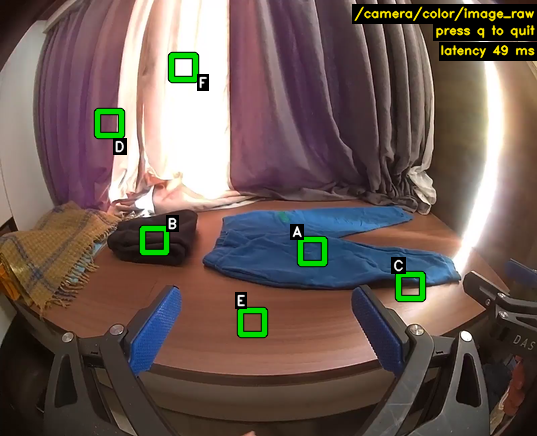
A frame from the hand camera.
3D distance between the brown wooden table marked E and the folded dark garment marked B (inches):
11.8
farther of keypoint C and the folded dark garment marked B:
folded dark garment marked B
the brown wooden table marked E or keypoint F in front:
brown wooden table marked E
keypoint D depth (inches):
21.4
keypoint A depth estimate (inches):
17.2
